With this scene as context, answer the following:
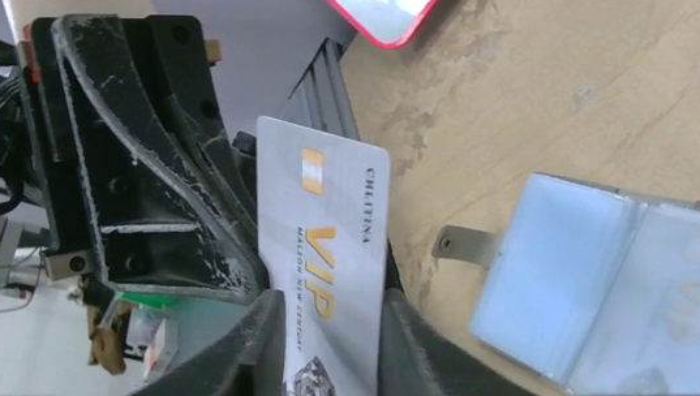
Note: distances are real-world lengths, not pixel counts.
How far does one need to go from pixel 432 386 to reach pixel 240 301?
0.334 ft

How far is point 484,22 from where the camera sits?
44.1 cm

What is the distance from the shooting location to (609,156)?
0.300m

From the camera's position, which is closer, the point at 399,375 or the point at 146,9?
the point at 399,375

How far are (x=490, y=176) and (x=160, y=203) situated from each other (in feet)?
0.780

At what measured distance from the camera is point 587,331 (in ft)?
0.863

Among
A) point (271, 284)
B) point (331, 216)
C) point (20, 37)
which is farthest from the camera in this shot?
point (20, 37)

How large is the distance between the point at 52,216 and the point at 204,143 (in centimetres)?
6.9

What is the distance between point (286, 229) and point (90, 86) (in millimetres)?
92

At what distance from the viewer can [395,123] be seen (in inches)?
19.98

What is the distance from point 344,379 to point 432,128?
0.330 m

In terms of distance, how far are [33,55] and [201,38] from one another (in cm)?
6.0

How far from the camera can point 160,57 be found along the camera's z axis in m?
0.211

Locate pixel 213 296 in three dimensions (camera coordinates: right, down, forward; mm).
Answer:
(-45, 32, 183)

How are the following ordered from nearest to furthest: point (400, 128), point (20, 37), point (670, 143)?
point (20, 37)
point (670, 143)
point (400, 128)

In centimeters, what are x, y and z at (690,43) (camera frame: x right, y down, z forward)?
(16.5, -7.5, 28.3)

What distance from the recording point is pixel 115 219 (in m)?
0.208

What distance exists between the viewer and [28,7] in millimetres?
212

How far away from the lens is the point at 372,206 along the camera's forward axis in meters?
0.129

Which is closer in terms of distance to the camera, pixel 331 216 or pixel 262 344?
pixel 262 344

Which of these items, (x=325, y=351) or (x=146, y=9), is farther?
(x=146, y=9)

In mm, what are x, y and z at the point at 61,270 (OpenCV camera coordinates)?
(-108, 27, 207)

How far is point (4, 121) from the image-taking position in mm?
252
